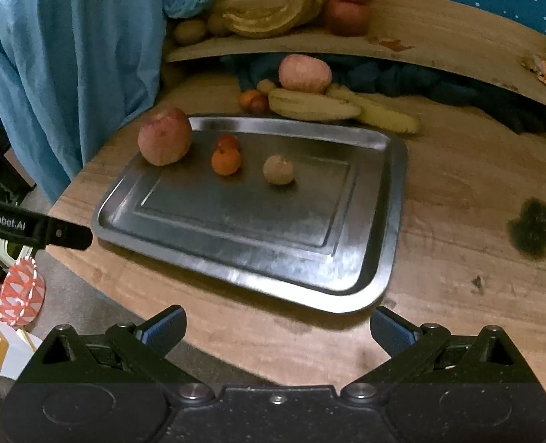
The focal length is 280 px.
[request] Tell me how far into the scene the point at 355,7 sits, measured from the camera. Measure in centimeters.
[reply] 28.3 cm
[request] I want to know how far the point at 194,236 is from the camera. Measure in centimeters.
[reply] 24.9 cm
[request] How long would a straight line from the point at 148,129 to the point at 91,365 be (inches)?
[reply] 11.0 in
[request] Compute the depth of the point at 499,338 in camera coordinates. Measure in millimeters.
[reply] 64 mm
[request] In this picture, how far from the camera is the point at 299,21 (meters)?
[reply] 0.336 m
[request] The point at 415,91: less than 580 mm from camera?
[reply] Yes
